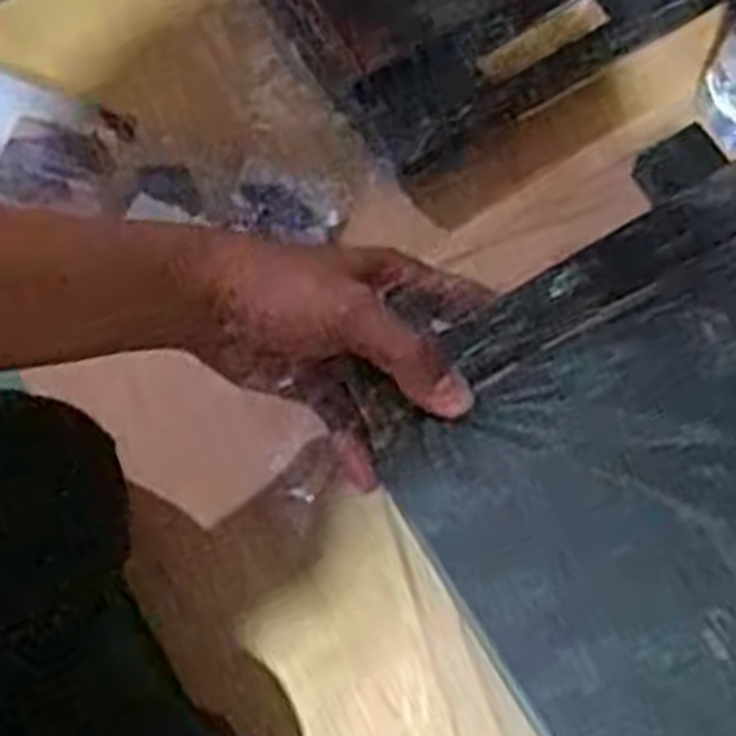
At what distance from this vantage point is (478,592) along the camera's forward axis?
43.5cm

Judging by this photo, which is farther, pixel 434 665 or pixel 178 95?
pixel 178 95

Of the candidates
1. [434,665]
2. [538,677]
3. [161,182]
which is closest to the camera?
[538,677]

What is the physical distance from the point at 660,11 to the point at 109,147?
282 mm

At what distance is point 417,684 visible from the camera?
506 millimetres

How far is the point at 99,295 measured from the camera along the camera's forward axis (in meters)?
0.413

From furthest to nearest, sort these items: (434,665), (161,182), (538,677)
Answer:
(161,182)
(434,665)
(538,677)

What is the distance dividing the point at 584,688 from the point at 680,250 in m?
0.167

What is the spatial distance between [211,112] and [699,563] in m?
0.312

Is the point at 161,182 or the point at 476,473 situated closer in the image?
the point at 476,473

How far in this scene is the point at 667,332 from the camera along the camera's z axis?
0.441 metres

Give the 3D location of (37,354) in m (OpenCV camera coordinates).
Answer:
(-0.122, -0.005, 0.422)

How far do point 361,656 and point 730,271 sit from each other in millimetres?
223

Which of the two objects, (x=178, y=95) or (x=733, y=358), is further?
(x=178, y=95)

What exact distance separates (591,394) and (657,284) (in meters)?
0.050

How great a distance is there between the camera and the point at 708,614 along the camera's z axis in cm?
42.4

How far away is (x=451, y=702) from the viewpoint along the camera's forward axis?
505 mm

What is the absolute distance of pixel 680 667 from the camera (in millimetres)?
417

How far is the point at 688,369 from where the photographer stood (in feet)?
1.446

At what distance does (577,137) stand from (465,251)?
0.276ft

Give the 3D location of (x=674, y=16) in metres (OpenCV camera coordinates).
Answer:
(0.152, -0.175, 0.566)

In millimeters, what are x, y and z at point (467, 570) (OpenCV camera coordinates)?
(37, 75, 436)

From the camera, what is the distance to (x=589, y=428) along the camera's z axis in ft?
1.427
